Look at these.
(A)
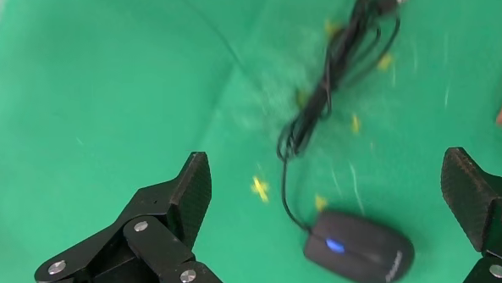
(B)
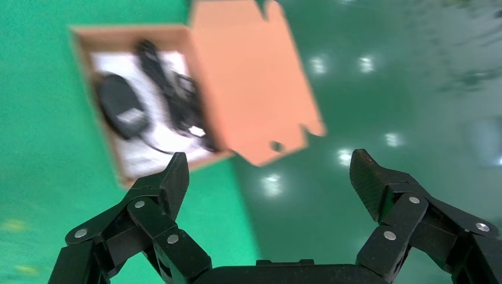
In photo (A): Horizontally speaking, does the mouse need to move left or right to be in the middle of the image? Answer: left
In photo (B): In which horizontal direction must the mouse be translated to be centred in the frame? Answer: right
